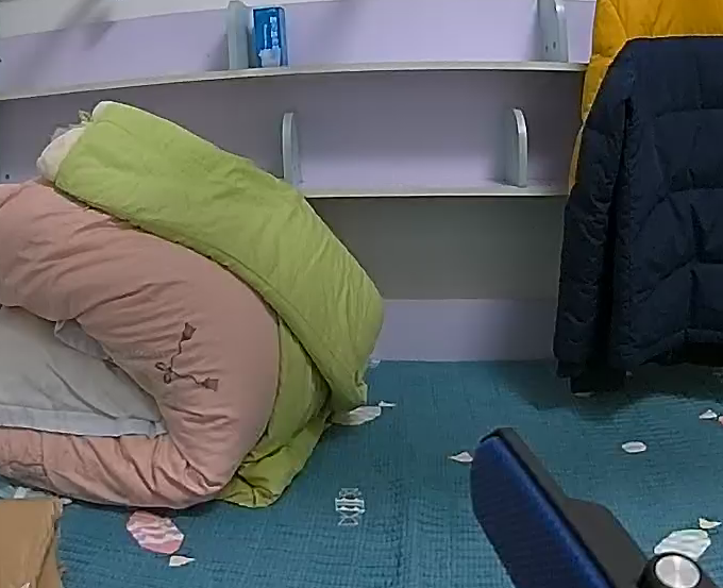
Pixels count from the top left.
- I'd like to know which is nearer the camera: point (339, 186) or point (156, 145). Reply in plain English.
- Point (156, 145) is in front.
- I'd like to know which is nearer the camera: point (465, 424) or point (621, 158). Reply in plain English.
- Point (621, 158) is in front.
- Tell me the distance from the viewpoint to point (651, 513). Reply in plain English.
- It's about 87.8 centimeters away.
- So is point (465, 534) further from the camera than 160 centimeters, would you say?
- nope
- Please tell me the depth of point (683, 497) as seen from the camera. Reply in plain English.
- The camera is 90.5 centimeters from point (683, 497).
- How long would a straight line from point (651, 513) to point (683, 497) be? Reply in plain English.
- 7.5 centimeters
